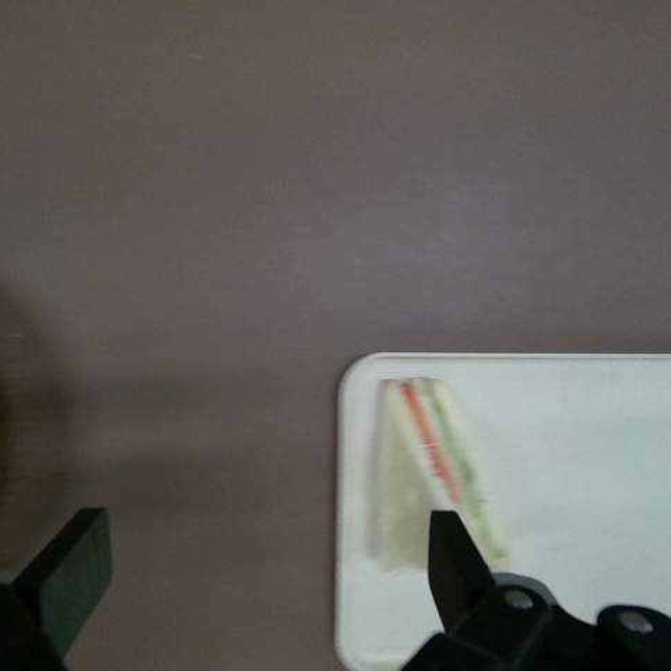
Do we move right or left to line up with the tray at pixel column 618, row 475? right
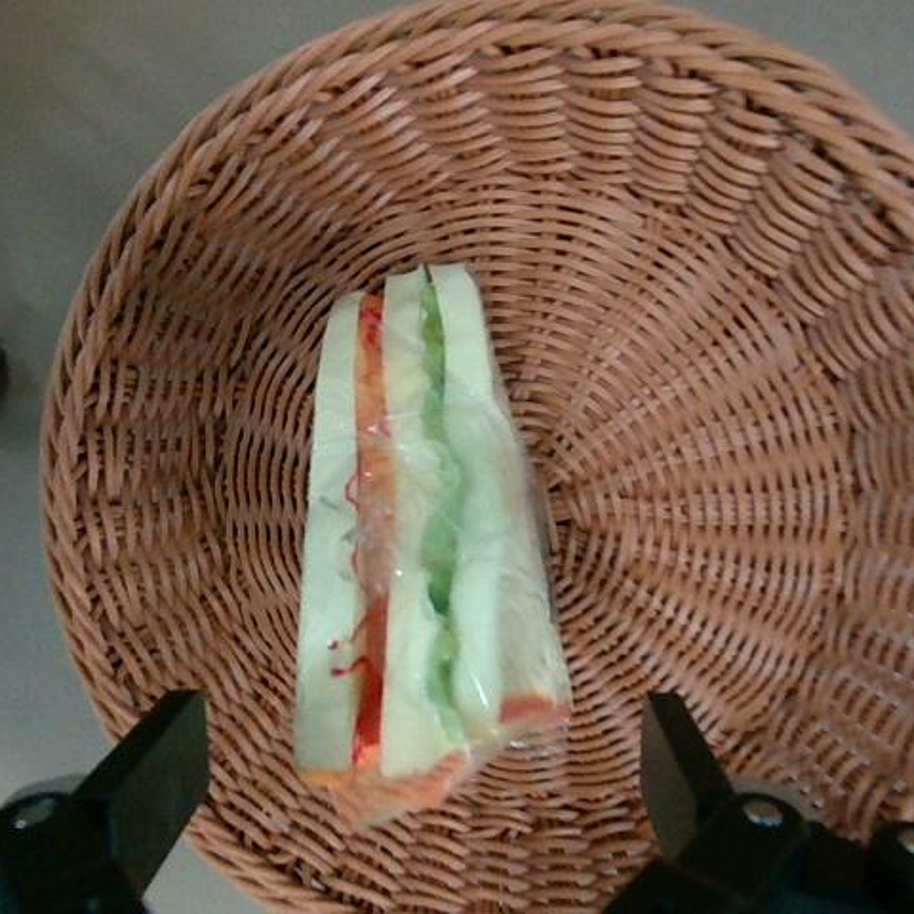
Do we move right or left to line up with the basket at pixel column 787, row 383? right
